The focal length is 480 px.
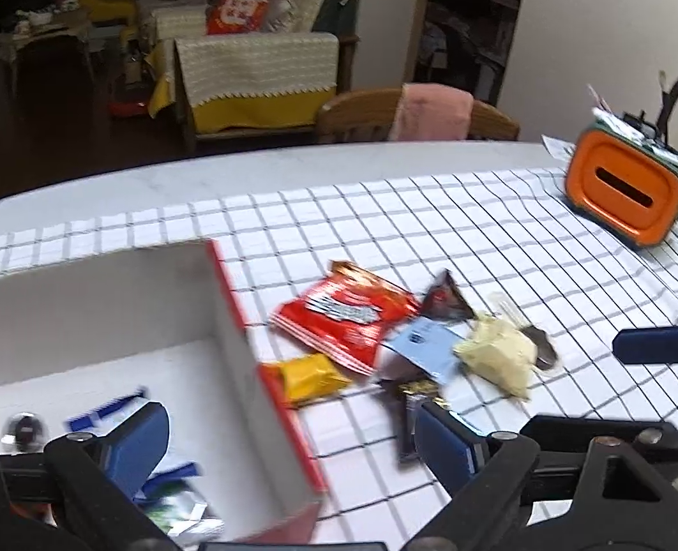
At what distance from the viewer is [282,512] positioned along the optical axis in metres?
0.296

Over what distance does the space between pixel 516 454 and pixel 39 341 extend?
1.187 feet

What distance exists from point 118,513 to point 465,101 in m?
0.990

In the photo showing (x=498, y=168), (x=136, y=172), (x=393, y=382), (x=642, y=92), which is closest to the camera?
(x=393, y=382)

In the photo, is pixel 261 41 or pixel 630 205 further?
pixel 261 41

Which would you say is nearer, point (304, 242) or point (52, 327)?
point (52, 327)

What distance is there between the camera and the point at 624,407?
41.1 cm

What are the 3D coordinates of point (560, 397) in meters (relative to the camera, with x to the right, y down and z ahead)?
(0.214, 0.113, 0.413)

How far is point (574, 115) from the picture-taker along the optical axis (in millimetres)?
1147

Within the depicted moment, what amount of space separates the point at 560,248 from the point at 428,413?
55.4 centimetres

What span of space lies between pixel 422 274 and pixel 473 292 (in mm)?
59

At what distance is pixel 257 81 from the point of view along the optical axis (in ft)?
6.369

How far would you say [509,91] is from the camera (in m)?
1.348

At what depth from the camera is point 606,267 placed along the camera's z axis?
59.3 centimetres

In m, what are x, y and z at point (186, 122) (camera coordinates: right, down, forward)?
(-0.673, -0.696, 2.008)

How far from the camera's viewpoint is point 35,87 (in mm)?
2779

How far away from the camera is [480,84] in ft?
10.624

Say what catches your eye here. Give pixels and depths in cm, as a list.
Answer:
- red foil snack bag [345, 317]: 41.4 cm
- small yellow packet [308, 377]: 36.6 cm
- pale blue packet [418, 350]: 39.2 cm
- white black-checked tablecloth [489, 227]: 61.5 cm
- cream crinkled packet [496, 352]: 39.5 cm
